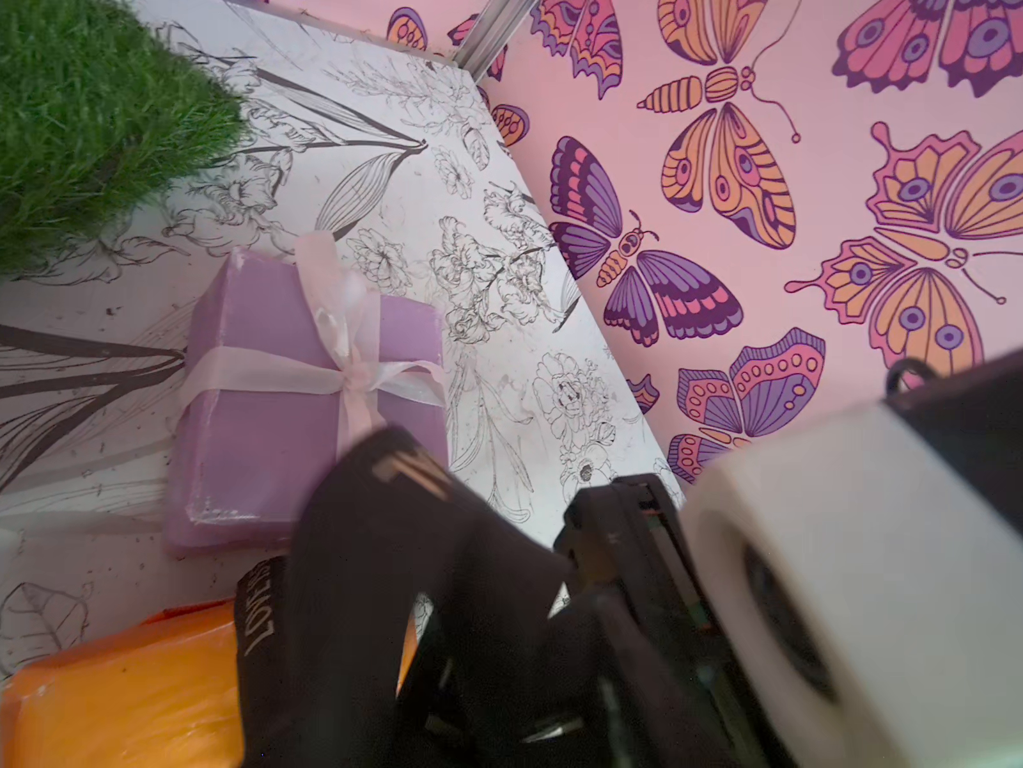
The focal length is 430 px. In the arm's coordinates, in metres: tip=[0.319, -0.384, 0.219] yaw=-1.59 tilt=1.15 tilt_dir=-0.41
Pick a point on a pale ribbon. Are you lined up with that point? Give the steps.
Pale ribbon: pixel (343, 302)
Where the gripper would land if it went straight down: (251, 638)
Error right in the picture ≈ -0.012 m, after correcting for the viewing angle (in raw pixels, the point is right of the landing spot)
Error up in the picture ≈ 0.156 m
Picture right, in the arm's axes = (cos(yaw), sin(yaw)) = (cos(-1.59), sin(-1.59)) = (-0.019, -1.000)
Picture up, in the arm's axes = (-sin(yaw), cos(yaw)) = (1.000, -0.019)
Move = error right * picture right + error up * picture up = -0.012 * (-0.019, -1.000) + 0.156 * (1.000, -0.019) = (0.156, 0.009) m
New position = tip + move = (0.319, -0.384) + (0.156, 0.009) = (0.475, -0.375) m
Length of the move = sqrt(0.156^2 + 0.009^2) = 0.156 m
Lined up (within 0.02 m)? 0.156 >= 0.02, so no
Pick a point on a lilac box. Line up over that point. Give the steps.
Lilac box: pixel (253, 454)
Where the gripper would land if it went straight down: (251, 638)
Error right in the picture ≈ -0.035 m
Error up in the picture ≈ 0.064 m
Picture right, in the arm's axes = (cos(yaw), sin(yaw)) = (cos(-1.59), sin(-1.59)) = (-0.019, -1.000)
Picture up, in the arm's axes = (-sin(yaw), cos(yaw)) = (1.000, -0.019)
Move = error right * picture right + error up * picture up = -0.035 * (-0.019, -1.000) + 0.064 * (1.000, -0.019) = (0.065, 0.034) m
New position = tip + move = (0.319, -0.384) + (0.065, 0.034) = (0.384, -0.350) m
Length of the move = sqrt(0.065^2 + 0.034^2) = 0.073 m
Lined up before the move (within 0.02 m)? 0.073 >= 0.02, so no
